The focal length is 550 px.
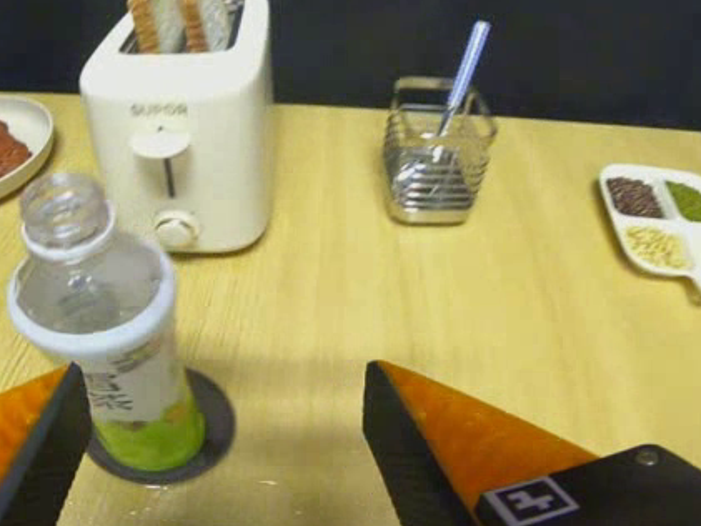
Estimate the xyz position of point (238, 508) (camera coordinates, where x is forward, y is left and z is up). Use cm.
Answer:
(28.1, 5.3, -16.4)

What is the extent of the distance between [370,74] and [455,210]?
24.6 centimetres

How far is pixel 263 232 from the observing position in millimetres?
435

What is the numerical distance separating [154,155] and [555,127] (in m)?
0.47

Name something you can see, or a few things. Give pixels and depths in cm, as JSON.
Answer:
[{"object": "wooden worktop", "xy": [563, 333], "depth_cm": 38.5}]

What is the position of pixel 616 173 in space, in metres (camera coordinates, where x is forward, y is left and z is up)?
(0.505, -0.275, 0.086)

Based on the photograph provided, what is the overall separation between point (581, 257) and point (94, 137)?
0.40 metres

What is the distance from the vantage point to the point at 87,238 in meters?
0.16

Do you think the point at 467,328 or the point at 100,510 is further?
the point at 467,328

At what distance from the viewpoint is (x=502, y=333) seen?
383 millimetres

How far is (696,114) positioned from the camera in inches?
24.09

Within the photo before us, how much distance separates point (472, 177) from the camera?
43.1 cm

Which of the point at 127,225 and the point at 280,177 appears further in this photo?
the point at 280,177

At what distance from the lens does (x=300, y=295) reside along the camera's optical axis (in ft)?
1.29

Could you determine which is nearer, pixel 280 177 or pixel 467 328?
pixel 467 328

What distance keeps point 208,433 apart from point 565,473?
0.26m

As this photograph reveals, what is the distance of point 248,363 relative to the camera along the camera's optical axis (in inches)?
13.74

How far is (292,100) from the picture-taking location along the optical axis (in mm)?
613
